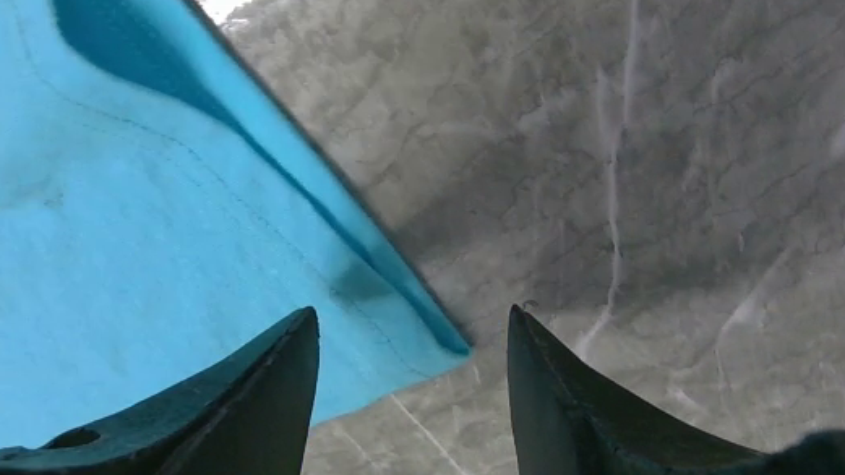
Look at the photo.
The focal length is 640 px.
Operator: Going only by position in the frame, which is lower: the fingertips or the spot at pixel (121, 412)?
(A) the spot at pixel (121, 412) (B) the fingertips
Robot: A
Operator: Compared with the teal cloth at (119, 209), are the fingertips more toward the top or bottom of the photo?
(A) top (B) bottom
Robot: B
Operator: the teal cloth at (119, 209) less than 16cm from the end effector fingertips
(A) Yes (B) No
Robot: A
